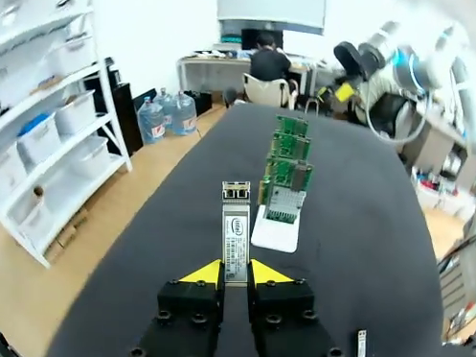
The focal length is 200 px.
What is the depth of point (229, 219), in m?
0.124
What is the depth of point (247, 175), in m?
0.471
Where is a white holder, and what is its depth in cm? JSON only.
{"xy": [274, 234], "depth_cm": 34.5}
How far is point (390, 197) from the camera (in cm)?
41.8
